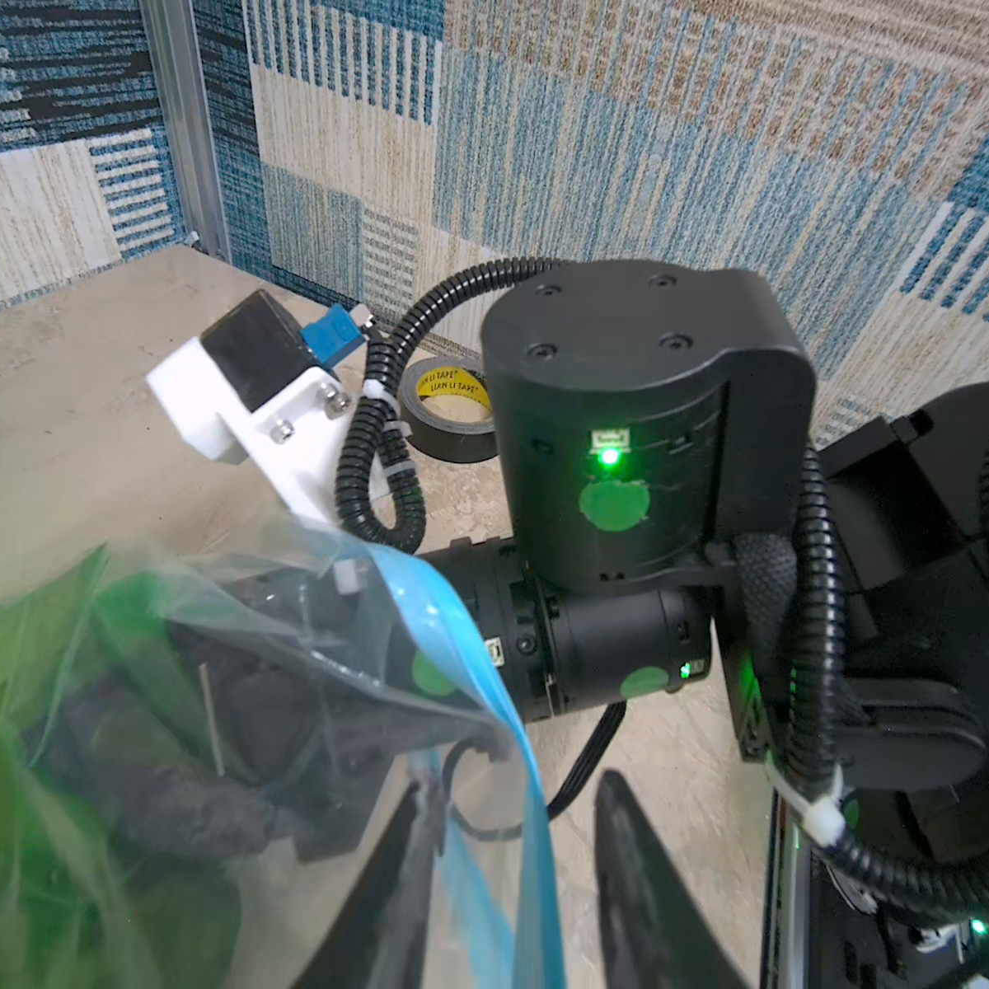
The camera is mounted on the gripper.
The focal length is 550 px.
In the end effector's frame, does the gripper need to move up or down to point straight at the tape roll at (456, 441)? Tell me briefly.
Shift down.
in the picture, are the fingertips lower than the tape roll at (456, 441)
Yes.
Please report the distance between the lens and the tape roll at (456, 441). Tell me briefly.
Close to 45.6cm.
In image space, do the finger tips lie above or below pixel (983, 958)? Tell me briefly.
In the photo, the finger tips are above pixel (983, 958).
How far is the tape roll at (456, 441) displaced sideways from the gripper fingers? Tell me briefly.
Around 5.4cm left.
